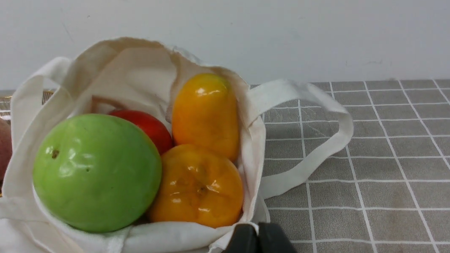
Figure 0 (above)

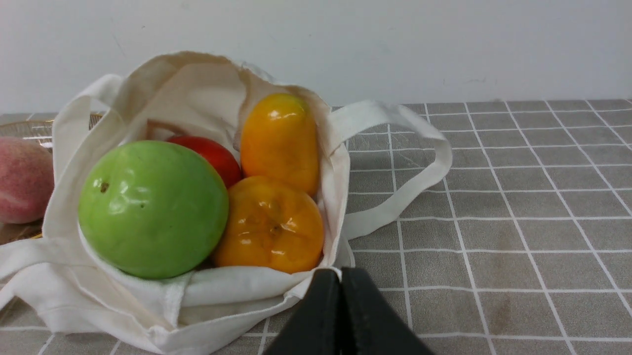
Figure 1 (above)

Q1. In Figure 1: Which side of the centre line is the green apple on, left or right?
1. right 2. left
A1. 2.

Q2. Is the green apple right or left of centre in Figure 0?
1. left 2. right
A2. 1.

